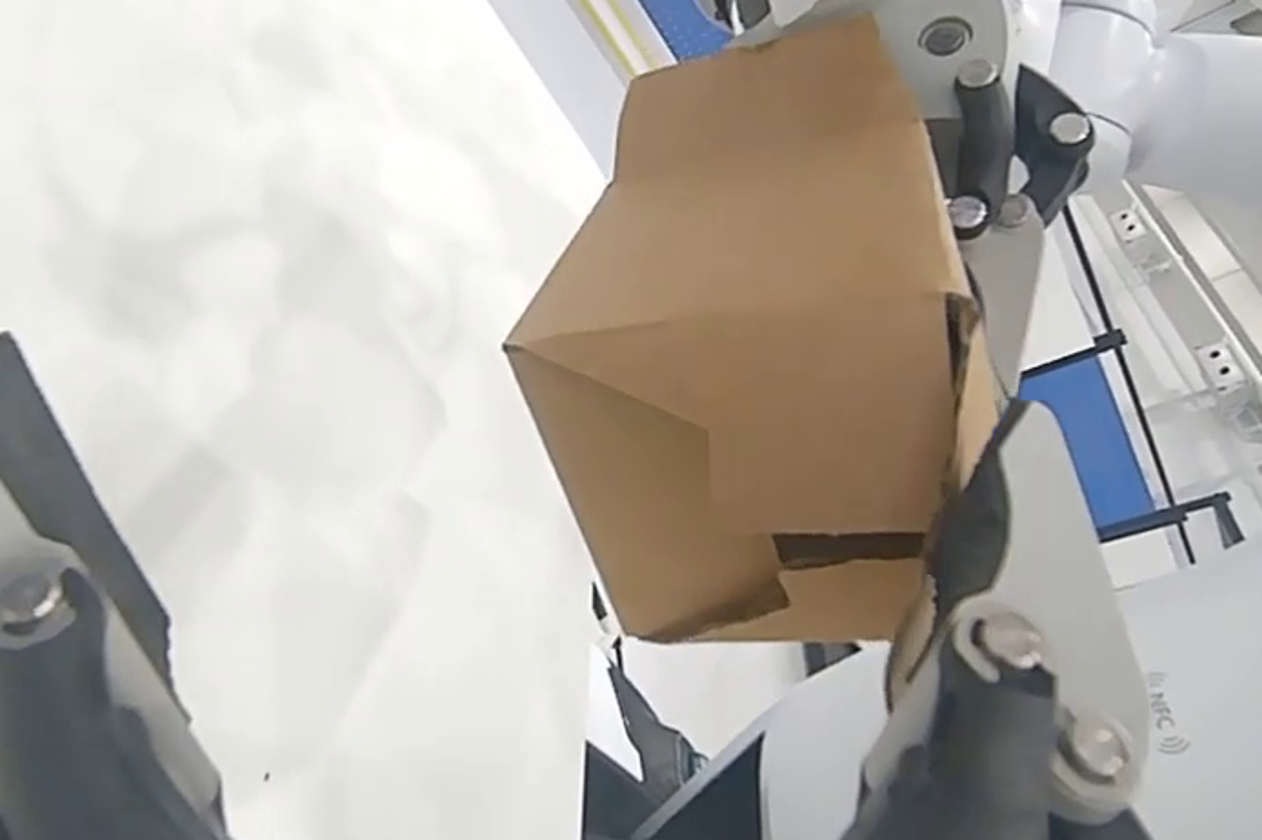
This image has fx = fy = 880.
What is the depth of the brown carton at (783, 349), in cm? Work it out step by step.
Actual size ≈ 7.7 cm
Endpoints: (535, 418), (970, 298)
Apparent size = √((970 - 535)² + (418 - 298)²) = 451 px
Distance = focal length · actual size / apparent size = 880 · 7.7 / 451 = 15.0 cm
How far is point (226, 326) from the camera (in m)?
0.32
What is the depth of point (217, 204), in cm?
34.0
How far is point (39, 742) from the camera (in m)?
0.07
